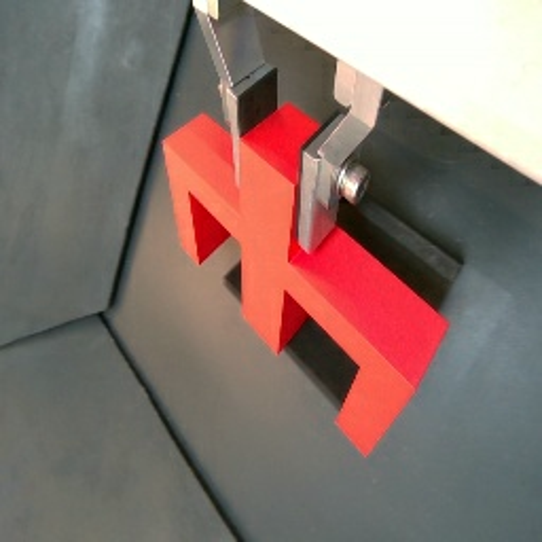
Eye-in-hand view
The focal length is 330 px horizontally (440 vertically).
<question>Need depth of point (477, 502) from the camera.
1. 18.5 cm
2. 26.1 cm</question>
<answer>1. 18.5 cm</answer>
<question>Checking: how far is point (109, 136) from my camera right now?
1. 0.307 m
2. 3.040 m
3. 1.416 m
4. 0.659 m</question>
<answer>1. 0.307 m</answer>
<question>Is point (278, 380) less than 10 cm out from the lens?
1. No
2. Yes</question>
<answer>1. No</answer>
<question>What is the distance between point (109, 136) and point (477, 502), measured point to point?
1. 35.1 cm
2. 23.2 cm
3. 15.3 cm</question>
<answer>1. 35.1 cm</answer>
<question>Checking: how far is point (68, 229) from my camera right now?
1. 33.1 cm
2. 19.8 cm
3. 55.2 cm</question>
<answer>1. 33.1 cm</answer>
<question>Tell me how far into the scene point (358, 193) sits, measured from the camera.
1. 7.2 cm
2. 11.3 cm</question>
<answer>2. 11.3 cm</answer>
